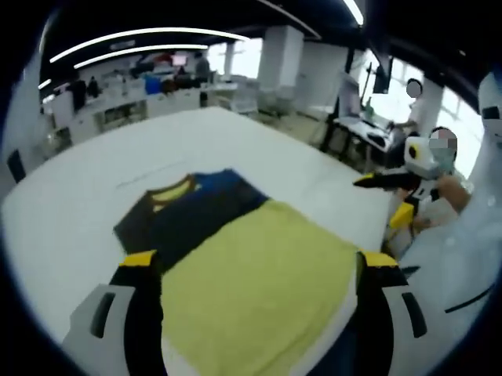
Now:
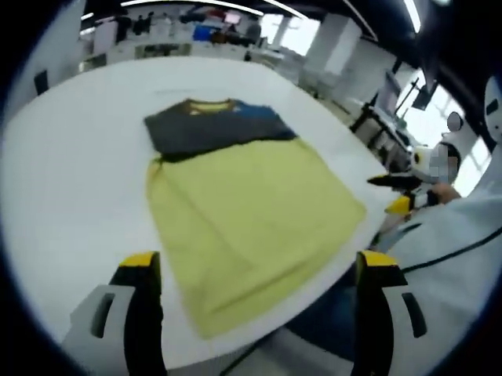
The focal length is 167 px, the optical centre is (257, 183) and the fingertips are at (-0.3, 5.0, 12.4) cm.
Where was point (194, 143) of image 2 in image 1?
[167, 251]
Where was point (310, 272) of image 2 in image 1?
[314, 335]
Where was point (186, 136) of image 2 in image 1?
[157, 243]
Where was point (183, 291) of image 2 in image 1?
out of view
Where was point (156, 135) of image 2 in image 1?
[129, 248]
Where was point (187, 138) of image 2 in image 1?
[158, 245]
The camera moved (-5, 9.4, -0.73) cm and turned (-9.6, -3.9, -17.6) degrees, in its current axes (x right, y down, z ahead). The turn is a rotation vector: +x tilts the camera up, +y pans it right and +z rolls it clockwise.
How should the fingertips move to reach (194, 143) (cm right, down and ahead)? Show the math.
Match in image 1: (167, 251)
Lens distortion: too large to triangulate
Depth by eye ≈ 26.9 cm
Right of the camera ≈ -10.8 cm
Down from the camera ≈ -6.9 cm
From the fingertips = (right, down, depth) − fingertips = (-10.8, -6.9, 26.9) − (-0.3, 5.0, 12.4) = (-10.5, -11.9, 14.5) cm
Between the fingers? no
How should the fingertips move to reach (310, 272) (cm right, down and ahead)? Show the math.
Match in image 1: (314, 335)
Lens distortion: too large to triangulate
Depth by eye ≈ 19.8 cm
Right of the camera ≈ 7.3 cm
Down from the camera ≈ 12.3 cm
From the fingertips = (right, down, depth) − fingertips = (7.3, 12.3, 19.8) − (-0.3, 5.0, 12.4) = (7.6, 7.3, 7.4) cm
Between the fingers? no
